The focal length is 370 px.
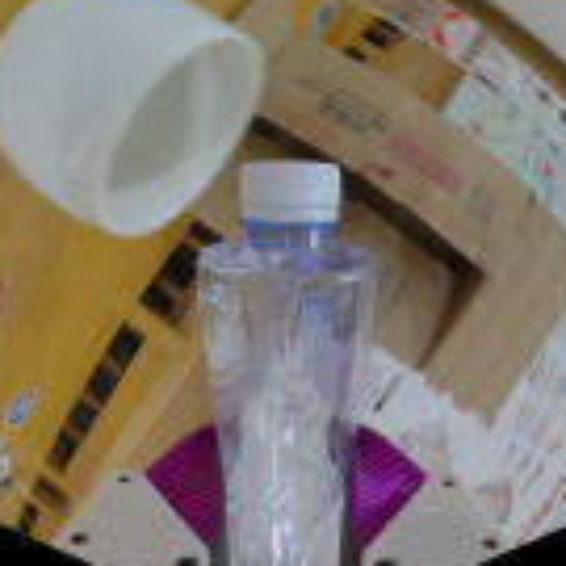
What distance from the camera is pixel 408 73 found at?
1.766ft

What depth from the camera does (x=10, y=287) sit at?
205 mm

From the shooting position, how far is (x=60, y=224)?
0.741 ft

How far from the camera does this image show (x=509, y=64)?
541 mm

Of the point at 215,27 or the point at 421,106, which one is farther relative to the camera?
the point at 421,106

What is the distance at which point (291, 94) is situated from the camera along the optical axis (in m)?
0.311

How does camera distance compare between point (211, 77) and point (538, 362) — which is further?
point (538, 362)

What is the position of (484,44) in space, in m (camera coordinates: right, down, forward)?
(0.229, -0.272, 0.301)

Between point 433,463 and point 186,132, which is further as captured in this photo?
point 433,463

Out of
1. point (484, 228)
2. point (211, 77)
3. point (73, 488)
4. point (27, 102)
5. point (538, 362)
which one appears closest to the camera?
point (27, 102)

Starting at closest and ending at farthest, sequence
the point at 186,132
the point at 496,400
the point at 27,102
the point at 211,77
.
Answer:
the point at 27,102
the point at 211,77
the point at 186,132
the point at 496,400

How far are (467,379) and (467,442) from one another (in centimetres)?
24.5

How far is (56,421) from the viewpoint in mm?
412

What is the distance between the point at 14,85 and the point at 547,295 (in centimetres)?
43.4

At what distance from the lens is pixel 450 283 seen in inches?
13.88

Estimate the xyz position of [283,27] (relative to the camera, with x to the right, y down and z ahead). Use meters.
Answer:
(0.000, -0.244, 0.288)

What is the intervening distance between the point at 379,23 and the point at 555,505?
3.360ft

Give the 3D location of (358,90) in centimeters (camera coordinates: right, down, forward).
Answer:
(7.1, -18.3, 31.0)

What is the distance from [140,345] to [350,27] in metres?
0.559

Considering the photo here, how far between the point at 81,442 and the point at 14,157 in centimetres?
53.7

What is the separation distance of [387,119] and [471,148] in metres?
0.088

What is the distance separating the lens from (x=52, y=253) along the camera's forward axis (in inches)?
9.25

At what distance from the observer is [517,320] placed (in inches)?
12.34
